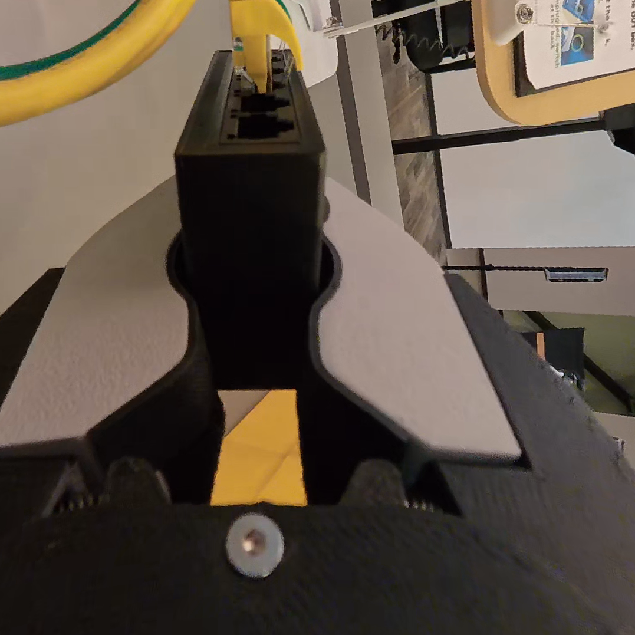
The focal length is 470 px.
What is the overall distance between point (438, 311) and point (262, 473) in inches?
8.25

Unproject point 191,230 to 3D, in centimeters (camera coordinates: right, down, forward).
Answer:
(-2.1, -1.5, 7.6)

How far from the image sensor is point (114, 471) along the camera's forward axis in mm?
61

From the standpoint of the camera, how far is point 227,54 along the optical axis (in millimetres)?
109

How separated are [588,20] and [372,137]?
293 millimetres

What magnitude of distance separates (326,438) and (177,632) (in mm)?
35

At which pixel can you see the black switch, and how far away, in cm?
(250, 204), 7.4 cm

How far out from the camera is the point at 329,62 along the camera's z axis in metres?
0.447

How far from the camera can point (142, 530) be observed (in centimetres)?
5.4

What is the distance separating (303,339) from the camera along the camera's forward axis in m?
0.094

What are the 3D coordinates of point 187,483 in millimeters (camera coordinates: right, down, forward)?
(-23, 27, 85)

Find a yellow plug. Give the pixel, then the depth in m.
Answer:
(253, 20), 0.084 m

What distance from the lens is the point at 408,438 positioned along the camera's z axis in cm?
7.0

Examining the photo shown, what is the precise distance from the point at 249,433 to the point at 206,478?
236mm

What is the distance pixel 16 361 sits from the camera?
70 millimetres

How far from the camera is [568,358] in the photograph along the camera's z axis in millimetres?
2835
